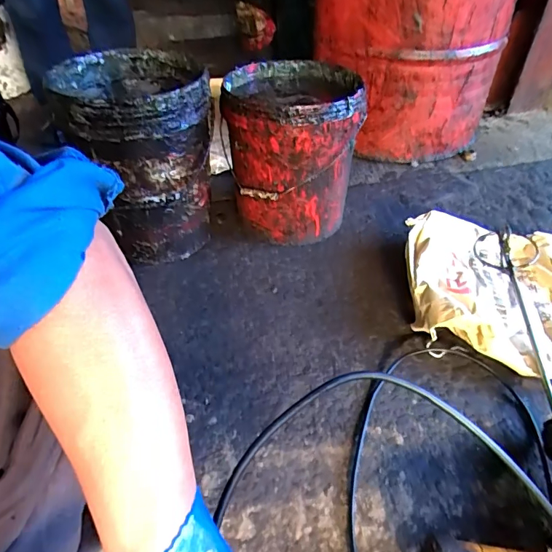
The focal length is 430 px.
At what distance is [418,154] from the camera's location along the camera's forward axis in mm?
1346

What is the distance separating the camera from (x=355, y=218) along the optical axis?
1.126 meters

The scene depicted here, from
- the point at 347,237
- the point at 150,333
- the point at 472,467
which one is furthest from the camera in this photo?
the point at 347,237

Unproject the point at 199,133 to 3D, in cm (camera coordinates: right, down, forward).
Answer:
(-15.2, -28.1, 85.0)

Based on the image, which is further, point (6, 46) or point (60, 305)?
point (6, 46)

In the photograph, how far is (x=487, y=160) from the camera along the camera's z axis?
1.398 m

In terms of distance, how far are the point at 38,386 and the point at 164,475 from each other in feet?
0.279

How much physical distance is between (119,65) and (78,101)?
11.32 inches

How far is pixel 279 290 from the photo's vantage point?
3.024ft

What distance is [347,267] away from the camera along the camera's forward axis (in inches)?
38.09

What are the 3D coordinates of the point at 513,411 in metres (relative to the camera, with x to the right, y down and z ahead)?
(0.395, 0.225, 0.714)

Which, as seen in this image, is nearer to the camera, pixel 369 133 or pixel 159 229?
pixel 159 229

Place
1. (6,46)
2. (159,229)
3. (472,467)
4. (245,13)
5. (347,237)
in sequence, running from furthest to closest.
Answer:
(245,13) → (6,46) → (347,237) → (159,229) → (472,467)

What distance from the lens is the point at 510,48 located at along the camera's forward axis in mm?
1531

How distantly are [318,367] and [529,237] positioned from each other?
23.78 inches

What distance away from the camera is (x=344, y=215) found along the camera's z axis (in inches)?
43.98

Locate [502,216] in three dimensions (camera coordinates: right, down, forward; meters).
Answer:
(0.607, -0.159, 1.151)

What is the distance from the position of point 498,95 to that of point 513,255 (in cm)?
101.3

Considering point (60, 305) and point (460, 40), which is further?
point (460, 40)

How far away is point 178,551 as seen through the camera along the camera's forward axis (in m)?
0.229

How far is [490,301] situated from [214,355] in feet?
1.792

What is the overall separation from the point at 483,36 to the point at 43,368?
1336mm

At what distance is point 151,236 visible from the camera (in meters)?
0.936
